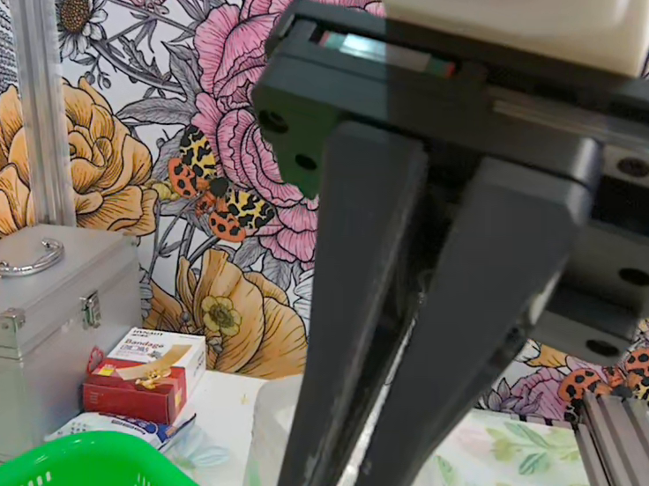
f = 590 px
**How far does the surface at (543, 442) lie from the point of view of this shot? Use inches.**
About 26.9 inches from the camera.

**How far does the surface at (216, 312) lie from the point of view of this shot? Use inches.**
About 33.3 inches from the camera.

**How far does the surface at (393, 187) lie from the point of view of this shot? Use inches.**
About 4.7 inches from the camera.

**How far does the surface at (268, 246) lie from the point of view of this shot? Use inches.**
About 31.5 inches from the camera.

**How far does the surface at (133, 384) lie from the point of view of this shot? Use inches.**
About 26.5 inches from the camera.

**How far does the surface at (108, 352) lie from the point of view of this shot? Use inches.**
About 28.8 inches from the camera.

